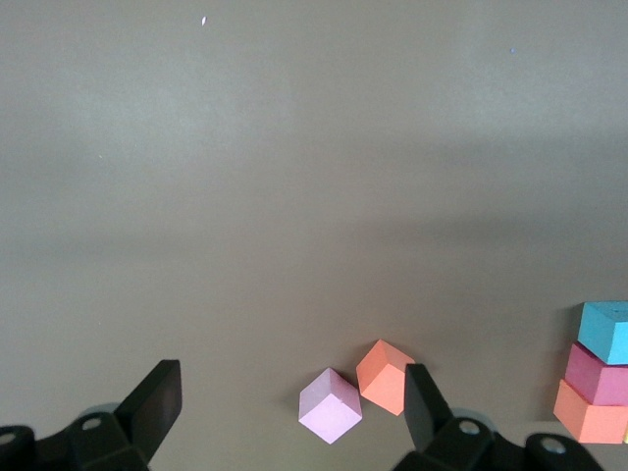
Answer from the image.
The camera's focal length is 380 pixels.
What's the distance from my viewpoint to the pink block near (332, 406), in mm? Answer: Approximately 505 millimeters
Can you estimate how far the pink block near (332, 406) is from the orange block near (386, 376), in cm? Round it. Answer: Approximately 8 centimeters
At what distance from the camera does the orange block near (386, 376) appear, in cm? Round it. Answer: Approximately 49 centimeters
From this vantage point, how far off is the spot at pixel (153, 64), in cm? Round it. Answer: Approximately 44 centimeters
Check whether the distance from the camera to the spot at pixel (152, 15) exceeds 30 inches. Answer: No
